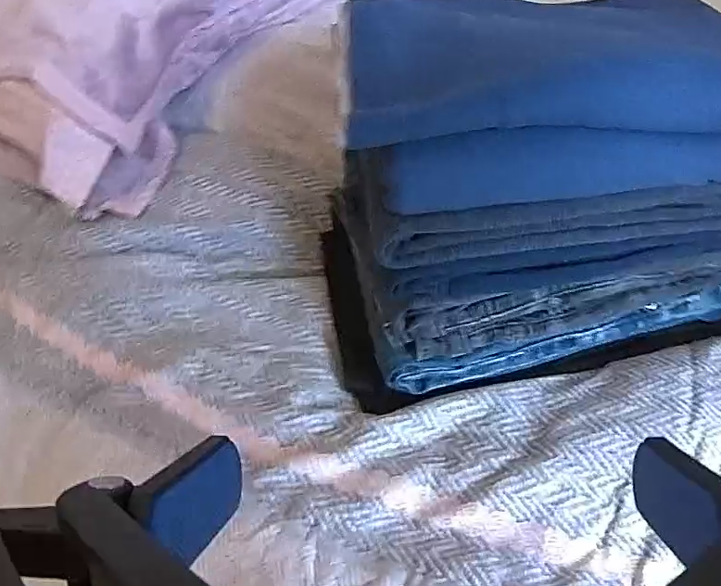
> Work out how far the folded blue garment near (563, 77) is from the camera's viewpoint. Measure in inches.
14.6 in.
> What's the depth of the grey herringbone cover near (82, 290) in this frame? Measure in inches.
25.7 in.
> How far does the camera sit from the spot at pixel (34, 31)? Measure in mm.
716 mm.
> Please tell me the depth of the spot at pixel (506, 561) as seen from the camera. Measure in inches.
16.3 in.
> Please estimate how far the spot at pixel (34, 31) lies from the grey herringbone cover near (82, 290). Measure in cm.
32.9 cm.
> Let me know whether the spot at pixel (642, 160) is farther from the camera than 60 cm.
No.
